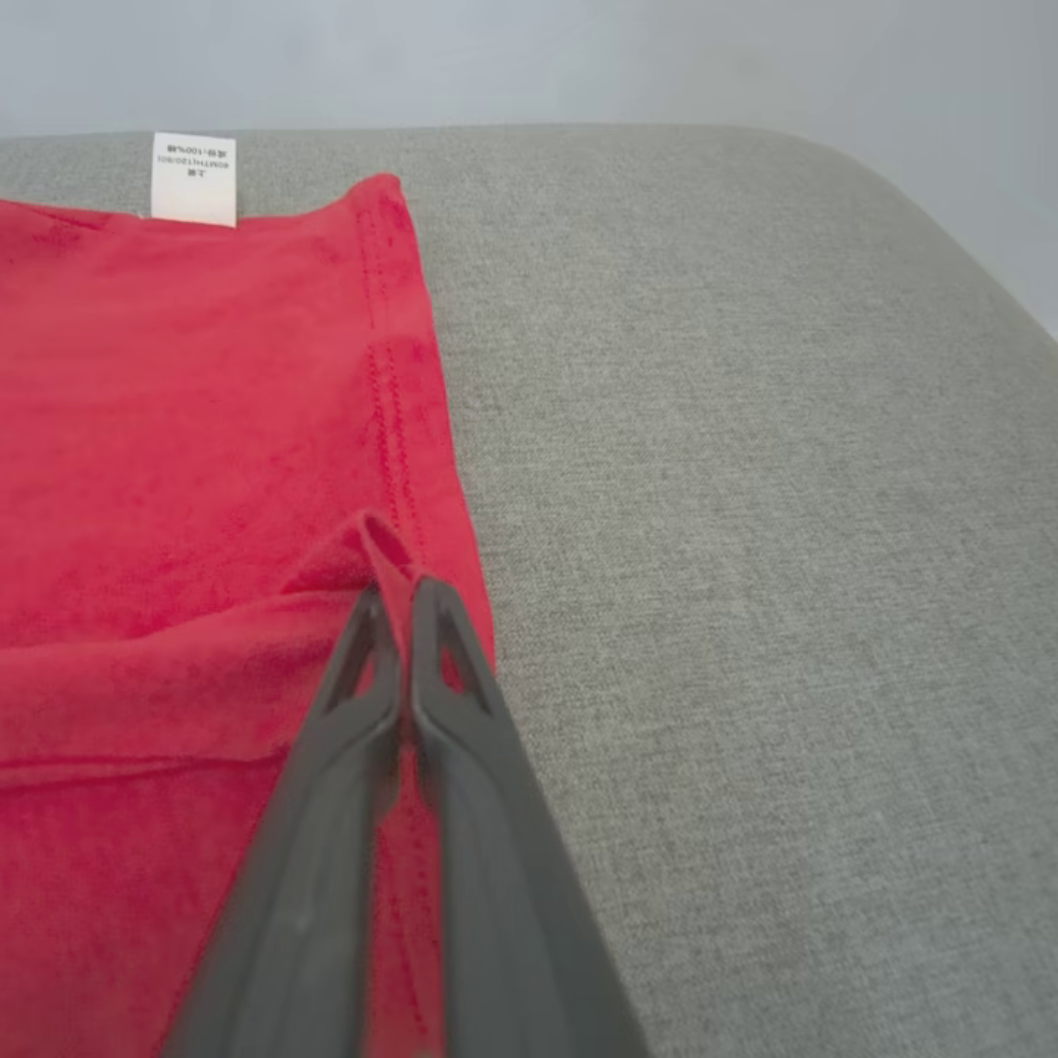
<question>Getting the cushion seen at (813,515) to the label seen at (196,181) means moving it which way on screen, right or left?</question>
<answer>left</answer>
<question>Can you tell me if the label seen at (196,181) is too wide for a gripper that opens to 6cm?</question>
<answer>nope</answer>
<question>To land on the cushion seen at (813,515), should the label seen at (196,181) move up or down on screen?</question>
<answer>down</answer>
